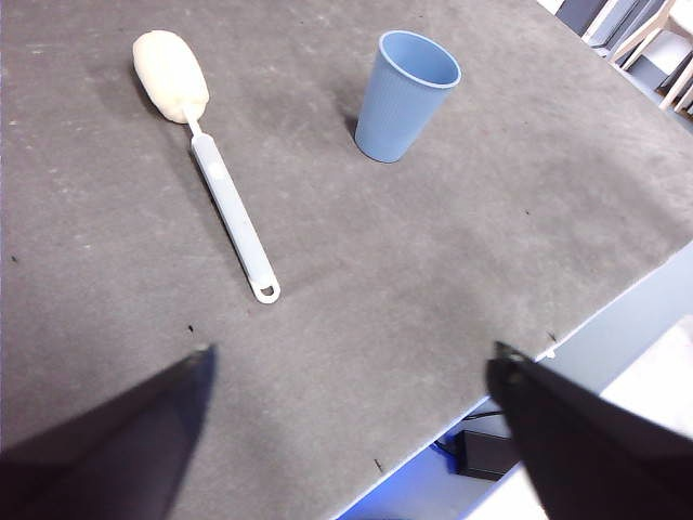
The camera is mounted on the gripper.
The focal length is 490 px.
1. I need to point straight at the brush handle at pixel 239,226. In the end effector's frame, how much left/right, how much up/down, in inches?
3.6 in to the left, then 1.6 in down
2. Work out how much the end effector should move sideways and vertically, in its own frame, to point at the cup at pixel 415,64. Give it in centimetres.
6.1 cm to the right, then 8.3 cm up
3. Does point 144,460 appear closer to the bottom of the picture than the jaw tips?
yes
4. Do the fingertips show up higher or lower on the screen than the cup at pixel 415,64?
lower
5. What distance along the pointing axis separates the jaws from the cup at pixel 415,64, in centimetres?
about 41.8 cm
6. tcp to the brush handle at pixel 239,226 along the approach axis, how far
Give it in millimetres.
about 261 mm
